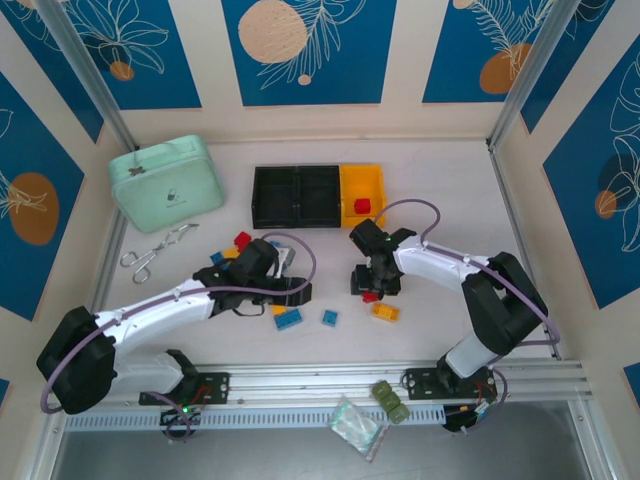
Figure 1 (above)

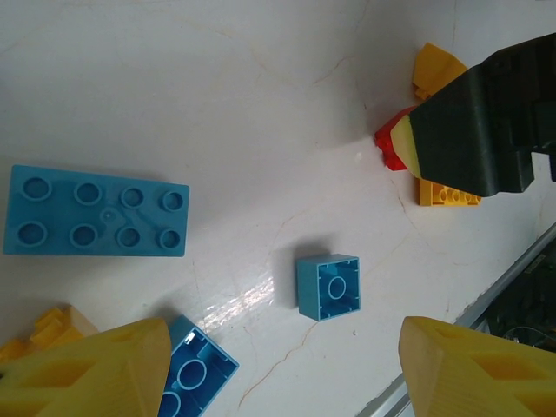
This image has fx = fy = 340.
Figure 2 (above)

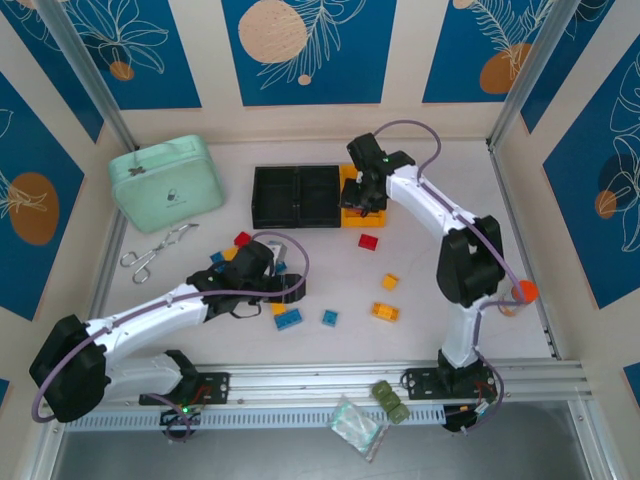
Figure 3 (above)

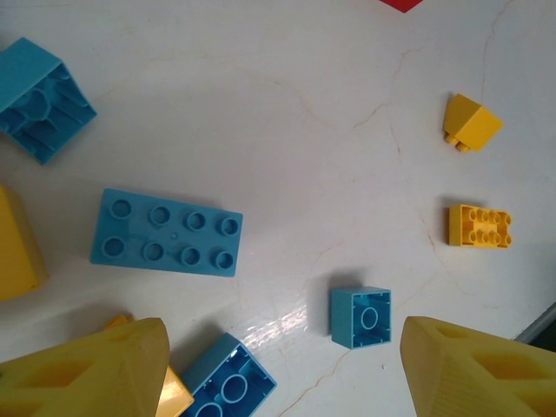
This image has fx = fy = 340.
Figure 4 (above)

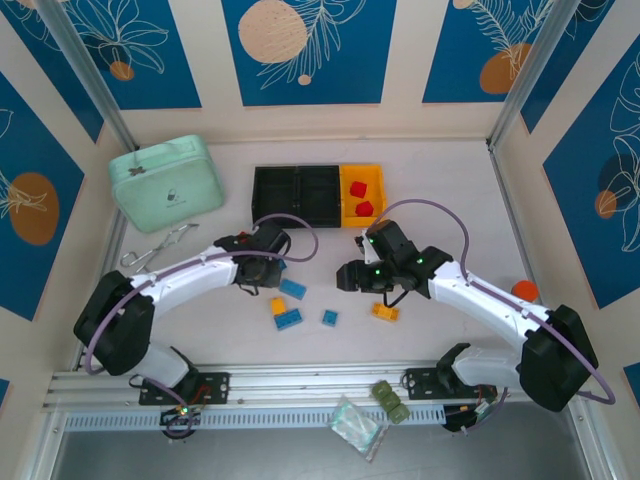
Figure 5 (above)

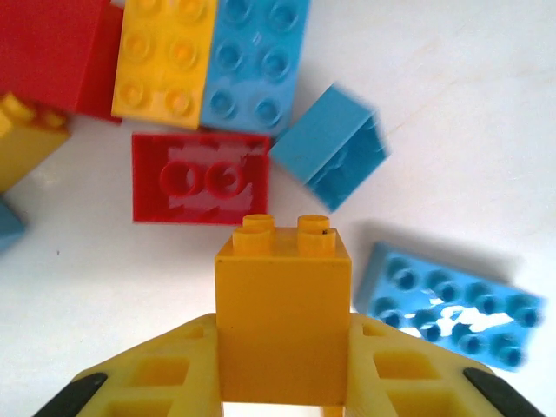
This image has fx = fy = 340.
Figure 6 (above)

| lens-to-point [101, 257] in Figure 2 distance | 15 centimetres |
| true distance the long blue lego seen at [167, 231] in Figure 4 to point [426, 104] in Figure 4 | 23 centimetres |
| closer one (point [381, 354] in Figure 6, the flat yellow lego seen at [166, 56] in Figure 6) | Point [381, 354] in Figure 6 |
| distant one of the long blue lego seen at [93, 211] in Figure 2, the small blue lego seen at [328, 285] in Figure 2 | The small blue lego |
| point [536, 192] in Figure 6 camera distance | 14 centimetres |
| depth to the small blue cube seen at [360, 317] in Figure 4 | 20 centimetres |
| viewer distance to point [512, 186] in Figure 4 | 33 centimetres |
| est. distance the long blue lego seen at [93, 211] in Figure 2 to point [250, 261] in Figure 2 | 8 centimetres |
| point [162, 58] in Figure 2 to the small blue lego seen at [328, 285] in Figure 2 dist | 14 centimetres |
